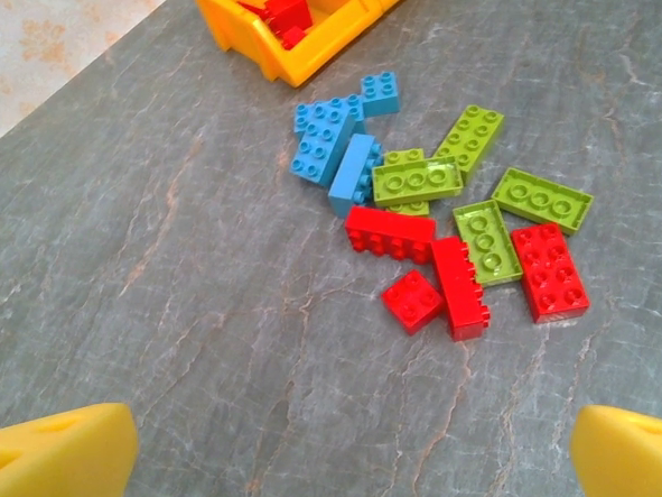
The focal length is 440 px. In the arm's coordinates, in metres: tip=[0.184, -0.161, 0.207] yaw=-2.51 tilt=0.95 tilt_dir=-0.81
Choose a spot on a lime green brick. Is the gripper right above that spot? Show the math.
Lime green brick: pixel (479, 221)
Going straight down, the gripper lands at: (413, 469)
Gap right in the image ≈ 0.061 m
Gap up in the image ≈ 0.167 m
Image right, in the arm's axes = (cos(yaw), sin(yaw)) = (cos(-2.51), sin(-2.51)) = (-0.807, -0.590)
Image up, in the arm's axes = (-sin(yaw), cos(yaw)) = (0.590, -0.807)
Move = gap right · image right + gap up · image up = 0.061 · (-0.807, -0.590) + 0.167 · (0.590, -0.807) = (0.049, -0.171) m
Target = tip + move = (0.184, -0.161) + (0.049, -0.171) = (0.233, -0.332) m
Distance to move = √(0.049² + (-0.171)²) = 0.178 m
Lined up (within 0.02 m)? 0.178 ≥ 0.02, so no
